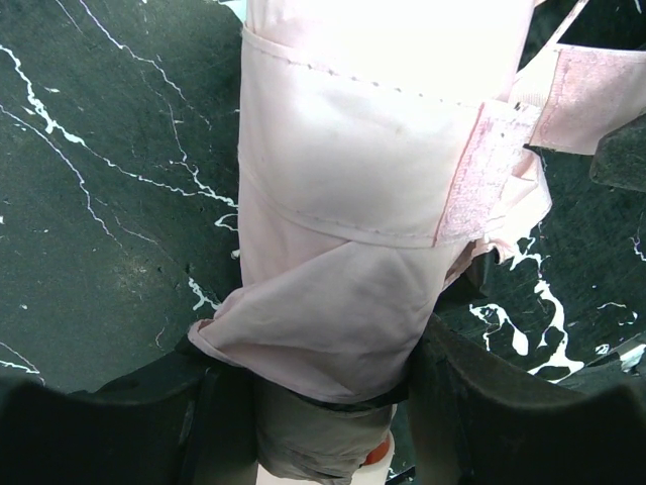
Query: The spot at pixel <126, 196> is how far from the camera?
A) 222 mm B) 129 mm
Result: B
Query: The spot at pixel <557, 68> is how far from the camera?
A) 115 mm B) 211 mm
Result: A
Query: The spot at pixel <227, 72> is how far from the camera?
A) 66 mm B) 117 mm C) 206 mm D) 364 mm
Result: B
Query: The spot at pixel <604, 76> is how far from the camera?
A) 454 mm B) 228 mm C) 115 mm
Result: C
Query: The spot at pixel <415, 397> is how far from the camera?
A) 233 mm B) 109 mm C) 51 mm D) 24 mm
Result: B
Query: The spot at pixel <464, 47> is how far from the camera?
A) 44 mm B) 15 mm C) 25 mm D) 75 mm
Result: D
